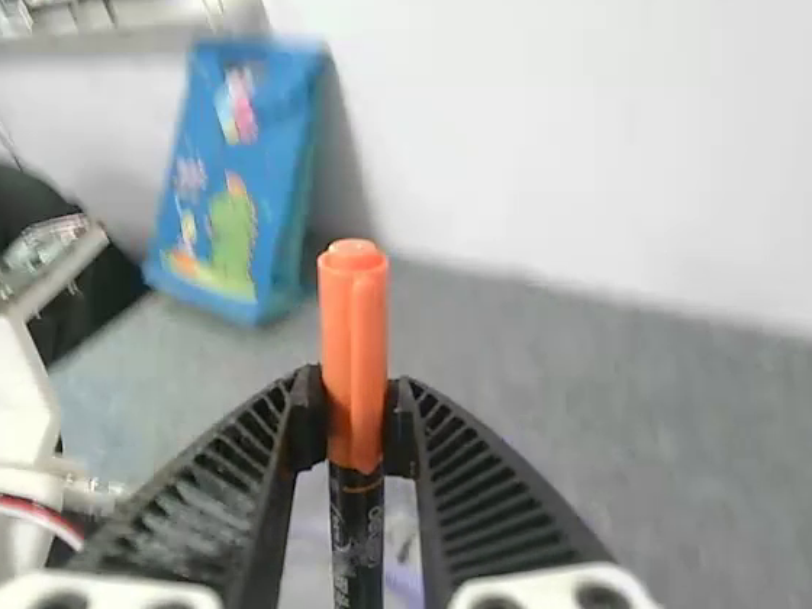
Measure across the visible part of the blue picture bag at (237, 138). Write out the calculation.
Actual size ≈ 30.3 cm
Opposite edges: (220, 312), (247, 41)
Size in the image = √((247 - 220)² + (312 - 41)²) = 272 px
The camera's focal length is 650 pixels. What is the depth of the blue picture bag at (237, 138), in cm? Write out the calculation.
Depth = focal length · actual size / size in the image = 650 · 30.3 / 272 = 72.4 cm
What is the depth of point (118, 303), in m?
0.971
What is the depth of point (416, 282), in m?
0.657
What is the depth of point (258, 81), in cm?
71.6
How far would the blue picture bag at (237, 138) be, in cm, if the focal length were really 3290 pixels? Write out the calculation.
Depth = focal length · actual size / size in the image = 3290 · 30.3 / 272 = 366.5 cm
